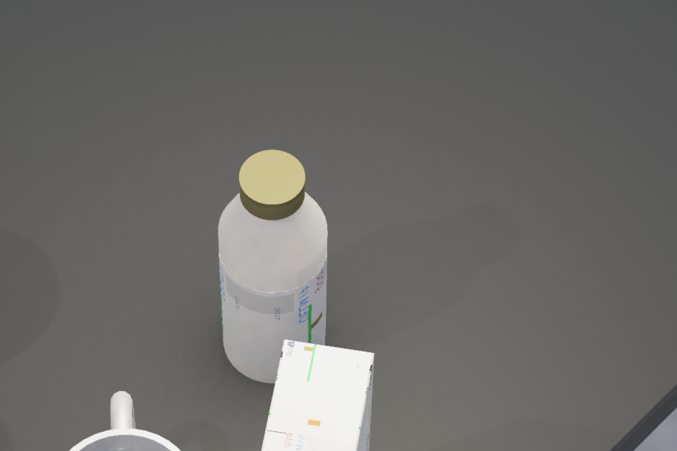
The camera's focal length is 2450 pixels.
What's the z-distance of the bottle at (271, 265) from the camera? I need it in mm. About 1129 mm.
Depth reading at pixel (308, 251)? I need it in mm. Depth: 1133 mm.
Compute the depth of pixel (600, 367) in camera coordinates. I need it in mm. About 1224 mm from the camera.
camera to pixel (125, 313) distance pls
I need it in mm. Roughly 1237 mm.
